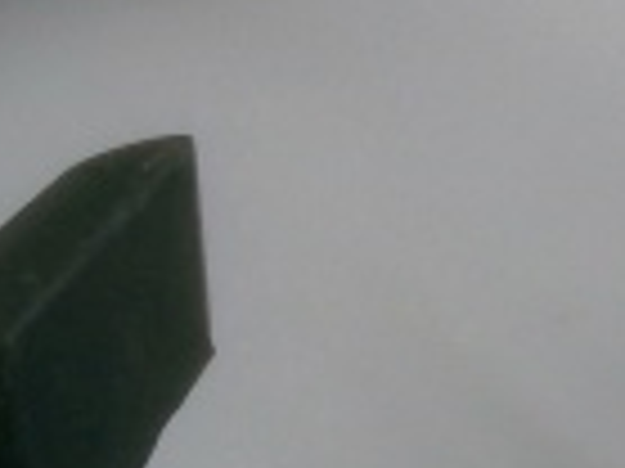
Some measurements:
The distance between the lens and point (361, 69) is 13 inches.
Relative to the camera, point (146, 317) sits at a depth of 4 inches.
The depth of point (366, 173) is 12 inches.
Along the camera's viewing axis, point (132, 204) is 4 inches out.
